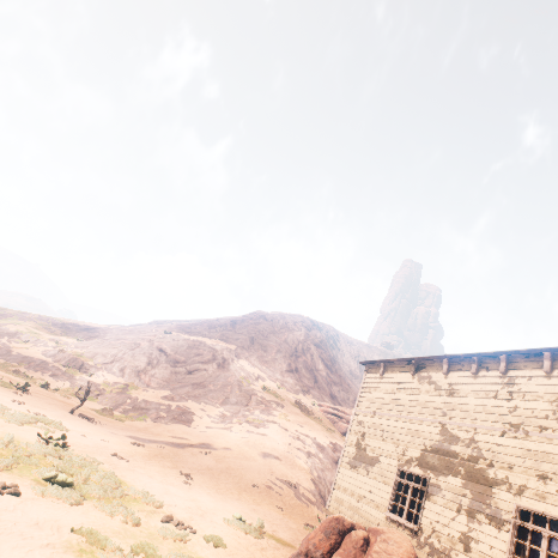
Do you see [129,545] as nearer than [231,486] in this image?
Yes

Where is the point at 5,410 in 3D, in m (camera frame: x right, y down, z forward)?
(-10.34, 5.04, 13.38)

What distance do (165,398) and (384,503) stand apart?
2514cm

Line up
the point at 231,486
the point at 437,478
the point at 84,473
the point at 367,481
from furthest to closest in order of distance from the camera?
the point at 231,486 > the point at 367,481 > the point at 437,478 > the point at 84,473

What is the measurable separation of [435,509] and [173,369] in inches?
1315

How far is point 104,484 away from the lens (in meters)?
9.16

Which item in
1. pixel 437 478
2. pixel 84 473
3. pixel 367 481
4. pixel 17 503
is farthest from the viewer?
pixel 367 481

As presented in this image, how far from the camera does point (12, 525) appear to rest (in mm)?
5495

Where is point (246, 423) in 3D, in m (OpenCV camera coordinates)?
(-2.63, 11.46, 28.90)

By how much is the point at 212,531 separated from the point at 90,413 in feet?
55.8

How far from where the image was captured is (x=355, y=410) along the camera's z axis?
16.0 meters

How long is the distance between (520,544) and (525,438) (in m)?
2.32

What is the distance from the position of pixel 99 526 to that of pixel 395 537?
6.84 m

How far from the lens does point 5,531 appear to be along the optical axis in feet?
17.3

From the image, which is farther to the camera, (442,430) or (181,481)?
(181,481)

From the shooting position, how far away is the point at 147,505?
9.37m

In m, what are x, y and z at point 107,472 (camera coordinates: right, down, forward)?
(-5.07, 5.76, 10.52)

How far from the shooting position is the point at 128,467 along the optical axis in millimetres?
12522

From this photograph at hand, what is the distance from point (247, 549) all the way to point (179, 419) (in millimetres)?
20414

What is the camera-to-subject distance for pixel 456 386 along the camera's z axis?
478 inches

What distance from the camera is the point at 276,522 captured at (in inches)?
537

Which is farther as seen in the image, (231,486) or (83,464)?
(231,486)

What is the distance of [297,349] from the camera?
56057 millimetres
